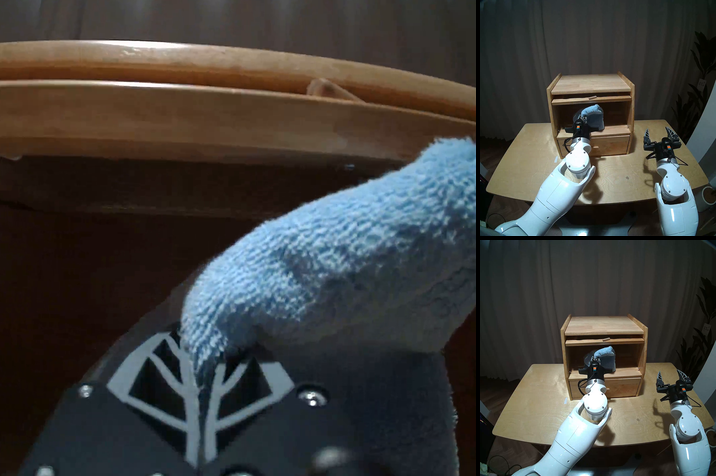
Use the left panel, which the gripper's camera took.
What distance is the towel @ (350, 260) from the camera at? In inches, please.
4 inches
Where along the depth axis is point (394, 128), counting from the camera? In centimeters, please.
11 centimeters
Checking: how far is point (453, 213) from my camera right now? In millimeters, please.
86 millimeters
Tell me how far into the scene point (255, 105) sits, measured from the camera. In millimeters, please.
97 millimeters
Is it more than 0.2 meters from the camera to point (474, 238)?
Nope
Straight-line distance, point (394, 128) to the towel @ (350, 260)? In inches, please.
2 inches
